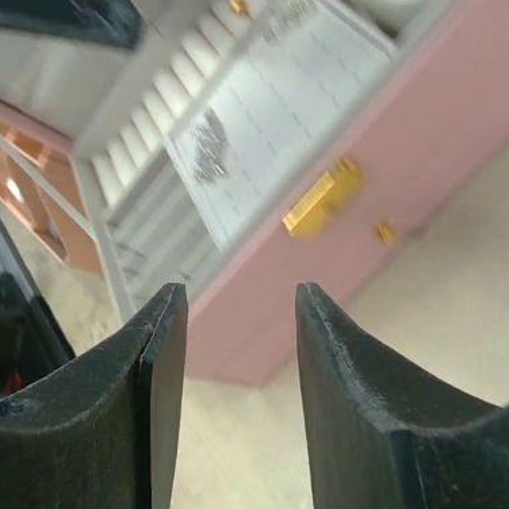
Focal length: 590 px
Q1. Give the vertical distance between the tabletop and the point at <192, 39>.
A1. 6.9 centimetres

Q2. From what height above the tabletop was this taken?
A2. 24.1 centimetres

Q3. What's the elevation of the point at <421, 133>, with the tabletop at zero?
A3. 4.9 centimetres

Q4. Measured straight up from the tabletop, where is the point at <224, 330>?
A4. 5.5 centimetres

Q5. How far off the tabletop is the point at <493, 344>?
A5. 0.0 centimetres

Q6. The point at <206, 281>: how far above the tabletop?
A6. 8.2 centimetres

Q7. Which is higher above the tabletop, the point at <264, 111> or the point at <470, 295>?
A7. the point at <264, 111>

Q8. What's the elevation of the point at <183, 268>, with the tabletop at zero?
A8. 7.4 centimetres

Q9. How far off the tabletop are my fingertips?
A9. 13.9 centimetres

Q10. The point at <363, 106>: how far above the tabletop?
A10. 8.1 centimetres

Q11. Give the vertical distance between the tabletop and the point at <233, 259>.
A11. 7.9 centimetres

